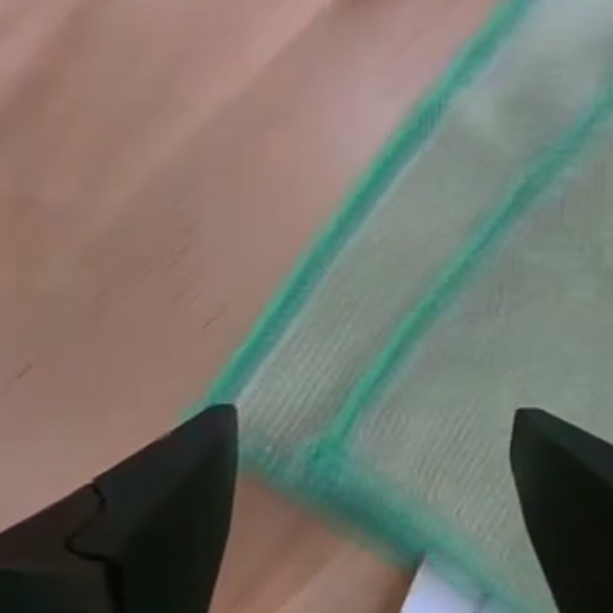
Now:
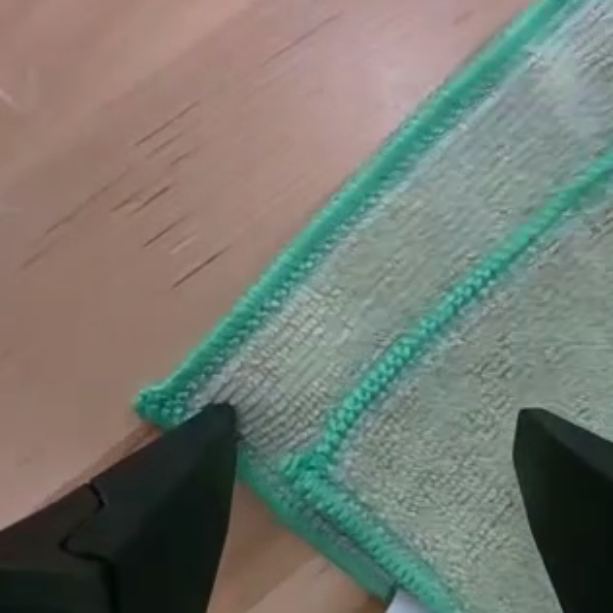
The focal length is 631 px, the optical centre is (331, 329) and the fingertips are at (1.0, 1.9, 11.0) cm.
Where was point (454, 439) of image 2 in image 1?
[449, 414]
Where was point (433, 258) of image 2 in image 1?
[397, 282]
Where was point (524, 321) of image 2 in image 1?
[487, 318]
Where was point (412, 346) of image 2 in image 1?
[394, 352]
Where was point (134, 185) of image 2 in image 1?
[161, 252]
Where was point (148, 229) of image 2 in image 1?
[174, 287]
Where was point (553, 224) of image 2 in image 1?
[495, 236]
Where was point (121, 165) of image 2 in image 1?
[148, 239]
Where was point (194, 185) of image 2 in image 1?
[205, 243]
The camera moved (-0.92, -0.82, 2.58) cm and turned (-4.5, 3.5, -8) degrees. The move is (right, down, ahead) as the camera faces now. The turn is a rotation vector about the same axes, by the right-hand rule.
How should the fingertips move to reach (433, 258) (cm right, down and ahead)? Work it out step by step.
Match in image 1: (397, 282)
Lens distortion: small
Corrected for the turn = (397, 282) rotated by (4.5, -3.5, 8) degrees = (368, 239)
Disparity in x = 368 - 433 = -65 px
Pixels from centre = 368 - 331 = 37 px
Depth = (focal length * move right - pixels from centre * move ahead) / disparity = (631 * (-0.92) - 37 * 2.58) / (-65) = (-580.52 - 95.46) / (-65) = -675.98 / (-65) = 10.4 cm
Right of the camera = (x - centre x) * depth / focal length = (433 - 331) * 10.4 / 631 = 1.7 cm
Down from the camera = (y - centre y) * depth / focal length = (258 - 329) * 10.4 / 631 = -1.2 cm
From the fingertips = (right, down, depth) - fingertips = (1.7, -1.2, 10.4) - (1.0, 1.9, 11.0) = (0.7, -3.1, -0.6) cm
Between the fingers? no
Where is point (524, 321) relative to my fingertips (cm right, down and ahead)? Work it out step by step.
Match in image 1: (487, 318)
Lens distortion: small
Corrected for the turn = (487, 318) rotated by (4.5, -3.5, 8) degrees = (451, 288)
Disparity in x = 451 - 524 = -73 px
Pixels from centre = 451 - 331 = 120 px
Depth = (focal length * move right - pixels from centre * move ahead) / disparity = (631 * (-0.92) - 120 * 2.58) / (-73) = (-580.52 - 309.6) / (-73) = -890.12 / (-73) = 12.2 cm
Right of the camera = (x - centre x) * depth / focal length = (524 - 331) * 12.2 / 631 = 3.7 cm
Down from the camera = (y - centre y) * depth / focal length = (321 - 329) * 12.2 / 631 = -0.2 cm
From the fingertips = (right, down, depth) - fingertips = (3.7, -0.2, 12.2) - (1.0, 1.9, 11.0) = (2.7, -2.1, 1.2) cm
Between the fingers? no
